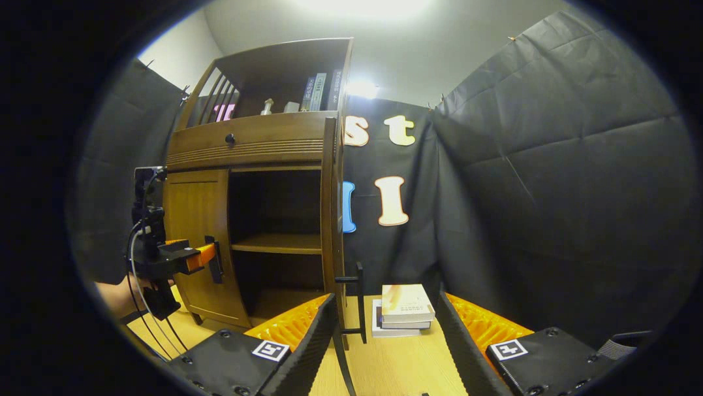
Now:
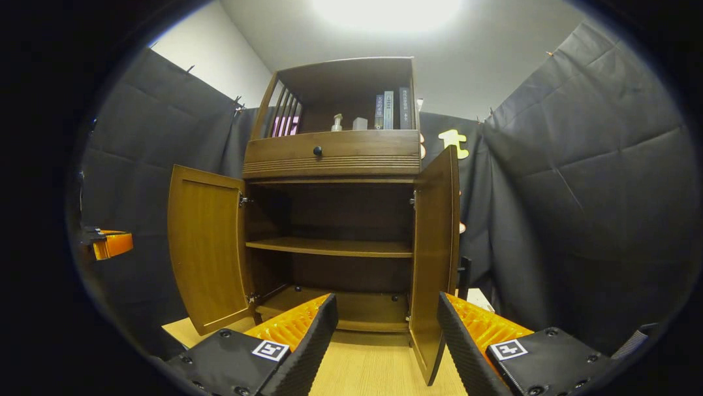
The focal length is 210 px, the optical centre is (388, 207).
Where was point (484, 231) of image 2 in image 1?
[429, 223]
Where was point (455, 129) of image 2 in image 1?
[402, 114]
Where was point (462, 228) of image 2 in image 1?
[405, 219]
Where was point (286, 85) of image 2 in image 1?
[223, 73]
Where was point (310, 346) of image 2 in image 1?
on the gripper
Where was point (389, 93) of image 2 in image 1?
[321, 75]
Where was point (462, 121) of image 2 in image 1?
[412, 107]
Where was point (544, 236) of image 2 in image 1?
[492, 229]
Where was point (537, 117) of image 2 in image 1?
[489, 101]
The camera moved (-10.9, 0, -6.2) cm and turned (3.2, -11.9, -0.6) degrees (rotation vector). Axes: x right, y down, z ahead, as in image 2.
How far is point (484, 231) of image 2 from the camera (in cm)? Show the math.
Match in image 1: (429, 223)
Lens distortion: too large to triangulate
Estimated depth ≈ 120.3 cm
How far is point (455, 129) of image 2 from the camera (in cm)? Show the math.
Match in image 1: (402, 114)
Lens distortion: too large to triangulate
Estimated depth ≈ 141.9 cm
